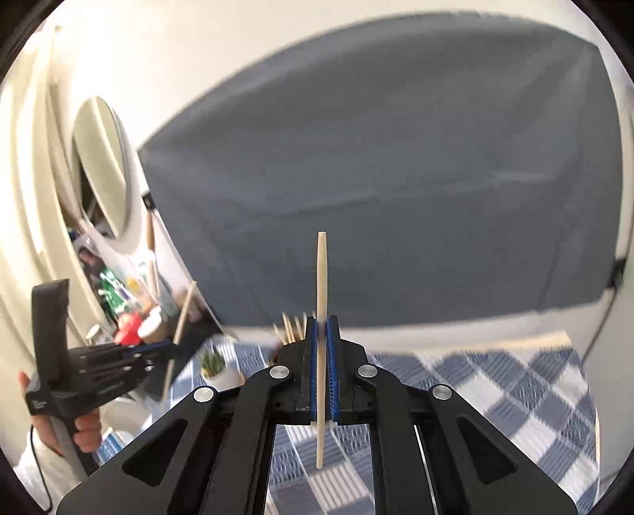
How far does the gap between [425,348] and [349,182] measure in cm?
36.4

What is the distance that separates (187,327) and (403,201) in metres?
0.676

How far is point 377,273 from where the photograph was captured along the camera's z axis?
463 mm

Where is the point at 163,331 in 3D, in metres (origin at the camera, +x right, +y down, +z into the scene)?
(-0.463, 0.206, 0.619)

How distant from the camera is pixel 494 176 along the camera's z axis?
0.296 meters

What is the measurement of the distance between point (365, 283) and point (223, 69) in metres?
0.525

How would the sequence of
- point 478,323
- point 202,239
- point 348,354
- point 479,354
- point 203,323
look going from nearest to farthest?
point 348,354 → point 479,354 → point 478,323 → point 202,239 → point 203,323

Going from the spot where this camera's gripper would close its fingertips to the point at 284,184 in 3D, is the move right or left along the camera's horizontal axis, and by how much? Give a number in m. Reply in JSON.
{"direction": "left", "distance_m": 0.058}

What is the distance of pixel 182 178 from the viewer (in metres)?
0.496

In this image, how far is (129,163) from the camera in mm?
526

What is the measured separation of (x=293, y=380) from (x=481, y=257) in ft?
1.420

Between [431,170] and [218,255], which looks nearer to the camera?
[431,170]

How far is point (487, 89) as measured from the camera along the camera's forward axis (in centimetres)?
22.9

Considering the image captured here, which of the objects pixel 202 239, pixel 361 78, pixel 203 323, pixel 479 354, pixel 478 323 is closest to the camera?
pixel 361 78

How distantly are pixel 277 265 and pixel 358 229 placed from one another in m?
0.202

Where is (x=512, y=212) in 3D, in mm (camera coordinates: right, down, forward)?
(337, -88, 311)

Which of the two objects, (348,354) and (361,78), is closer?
(348,354)

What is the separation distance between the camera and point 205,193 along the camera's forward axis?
0.495 metres

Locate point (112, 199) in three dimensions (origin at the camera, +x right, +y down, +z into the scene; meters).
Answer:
(-0.675, -0.215, 0.579)

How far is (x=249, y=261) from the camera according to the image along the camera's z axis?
21.77 inches

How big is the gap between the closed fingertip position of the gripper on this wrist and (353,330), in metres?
0.464

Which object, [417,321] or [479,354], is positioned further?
[417,321]

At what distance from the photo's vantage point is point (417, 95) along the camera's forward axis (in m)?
0.279

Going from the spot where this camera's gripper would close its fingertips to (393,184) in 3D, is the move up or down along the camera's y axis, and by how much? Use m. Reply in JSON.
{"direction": "up", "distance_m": 0.166}

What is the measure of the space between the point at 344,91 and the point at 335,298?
40.8cm

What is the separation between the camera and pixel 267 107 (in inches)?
14.07

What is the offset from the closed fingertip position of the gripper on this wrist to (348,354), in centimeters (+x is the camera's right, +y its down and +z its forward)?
(1.2, 0.0, -3.7)
